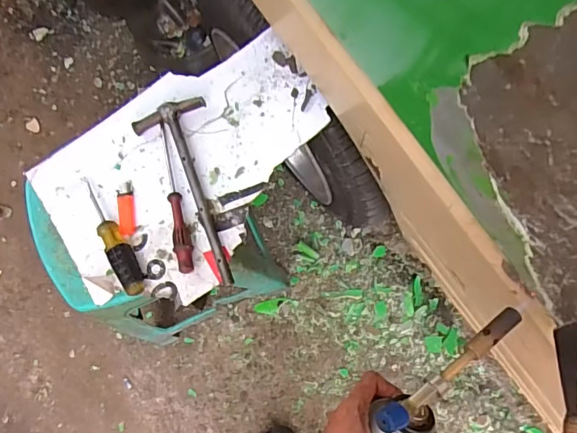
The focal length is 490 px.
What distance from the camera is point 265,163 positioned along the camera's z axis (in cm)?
65.7

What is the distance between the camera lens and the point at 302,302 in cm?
109.0

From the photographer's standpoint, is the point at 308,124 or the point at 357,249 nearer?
the point at 308,124

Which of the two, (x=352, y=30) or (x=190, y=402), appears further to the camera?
(x=190, y=402)

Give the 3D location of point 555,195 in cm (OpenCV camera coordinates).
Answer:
(16.4, -1.0, 32.0)

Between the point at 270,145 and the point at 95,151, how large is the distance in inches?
9.70

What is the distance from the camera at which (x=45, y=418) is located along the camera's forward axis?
108.1 centimetres

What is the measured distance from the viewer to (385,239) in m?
1.104

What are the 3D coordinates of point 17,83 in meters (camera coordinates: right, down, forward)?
(-0.688, -0.328, 1.252)

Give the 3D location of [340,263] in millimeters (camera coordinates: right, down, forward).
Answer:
(113, 111, 1095)

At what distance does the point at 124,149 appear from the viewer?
0.686 m

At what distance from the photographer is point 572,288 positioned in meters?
0.366

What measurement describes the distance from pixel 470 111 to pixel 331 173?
41.9cm

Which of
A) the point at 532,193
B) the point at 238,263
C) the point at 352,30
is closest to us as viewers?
the point at 532,193

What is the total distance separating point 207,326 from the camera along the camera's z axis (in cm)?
109.2

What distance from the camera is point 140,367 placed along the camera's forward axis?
1.087m

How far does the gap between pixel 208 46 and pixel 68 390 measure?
0.881m

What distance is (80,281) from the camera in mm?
660

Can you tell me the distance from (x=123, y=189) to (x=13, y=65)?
83.1 centimetres

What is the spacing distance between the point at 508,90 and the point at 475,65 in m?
0.026

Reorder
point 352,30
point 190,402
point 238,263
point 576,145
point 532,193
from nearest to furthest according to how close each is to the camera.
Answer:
point 576,145
point 532,193
point 352,30
point 238,263
point 190,402

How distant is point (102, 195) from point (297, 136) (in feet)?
0.925

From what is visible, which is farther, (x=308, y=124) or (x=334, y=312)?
(x=334, y=312)
